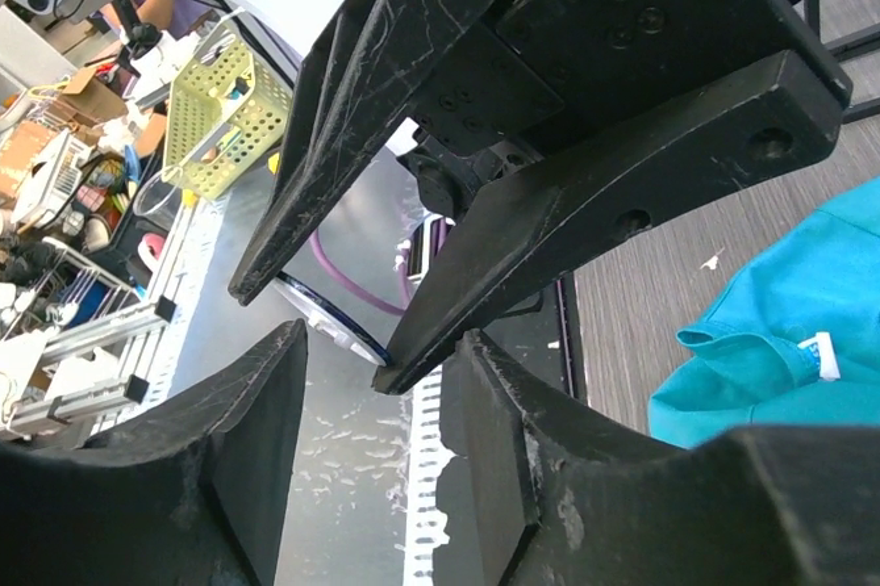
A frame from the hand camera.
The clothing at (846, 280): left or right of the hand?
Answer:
right
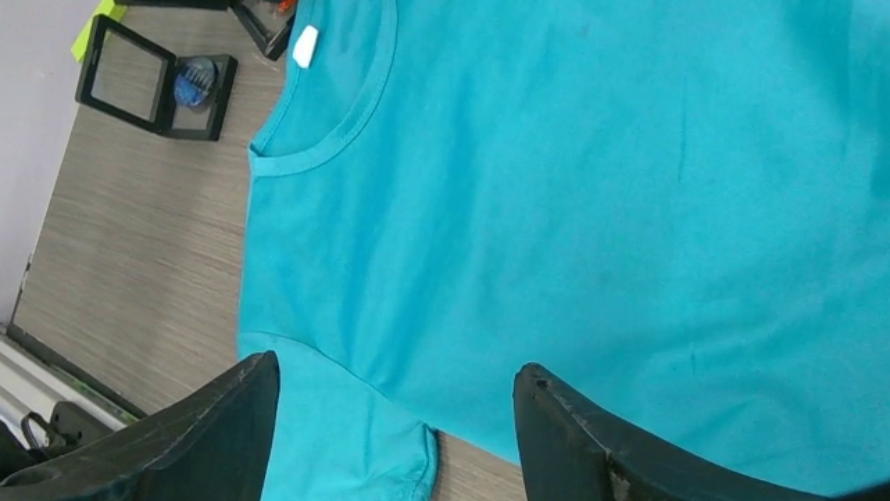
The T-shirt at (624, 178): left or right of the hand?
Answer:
right
